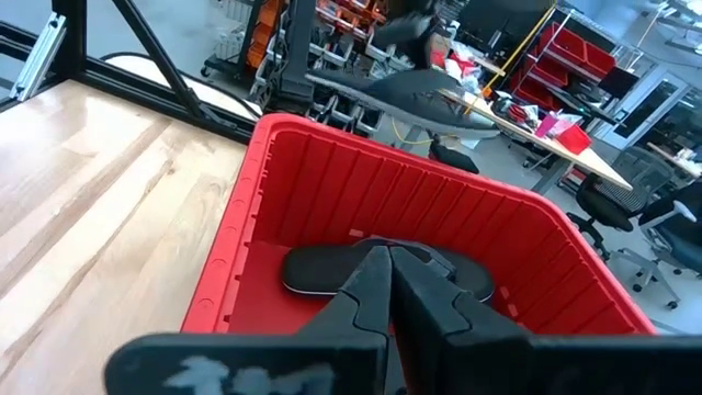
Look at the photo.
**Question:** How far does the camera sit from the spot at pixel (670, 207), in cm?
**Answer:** Maybe 238.2 cm.

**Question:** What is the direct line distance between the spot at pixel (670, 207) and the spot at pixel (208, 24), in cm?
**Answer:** It's about 395.0 cm.

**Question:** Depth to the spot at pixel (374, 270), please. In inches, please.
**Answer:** Roughly 3.3 in from the viewpoint.

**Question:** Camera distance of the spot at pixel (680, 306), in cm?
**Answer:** It's about 286.1 cm away.

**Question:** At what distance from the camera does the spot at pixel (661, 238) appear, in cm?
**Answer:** The spot at pixel (661, 238) sits about 247.3 cm away.

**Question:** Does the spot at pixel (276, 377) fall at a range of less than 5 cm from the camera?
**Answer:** Yes

